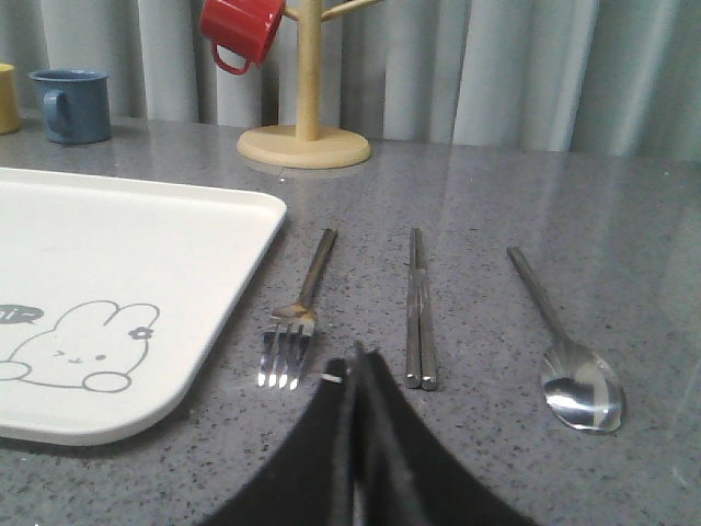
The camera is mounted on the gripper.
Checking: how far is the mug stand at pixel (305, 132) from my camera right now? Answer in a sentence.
The distance from the camera to the mug stand at pixel (305, 132) is 61.8 centimeters.
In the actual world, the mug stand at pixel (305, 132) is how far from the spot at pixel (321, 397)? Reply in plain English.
Straight-line distance, the mug stand at pixel (305, 132) to the spot at pixel (321, 397): 55.0 centimeters.
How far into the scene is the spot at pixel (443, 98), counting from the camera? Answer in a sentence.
The spot at pixel (443, 98) lies at roughly 68.2 centimeters from the camera.
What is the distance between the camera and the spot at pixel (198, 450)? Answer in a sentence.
From the viewpoint of this photo, the spot at pixel (198, 450) is 21.0 centimeters away.
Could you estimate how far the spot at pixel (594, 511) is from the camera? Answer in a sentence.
Relative to the camera, the spot at pixel (594, 511) sits at a depth of 19.4 centimeters.
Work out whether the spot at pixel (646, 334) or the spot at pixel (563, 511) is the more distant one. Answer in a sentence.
Depth comparison of the spot at pixel (646, 334) and the spot at pixel (563, 511): the farther is the spot at pixel (646, 334).
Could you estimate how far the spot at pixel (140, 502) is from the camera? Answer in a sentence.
The camera sees the spot at pixel (140, 502) at a depth of 18.8 centimeters.
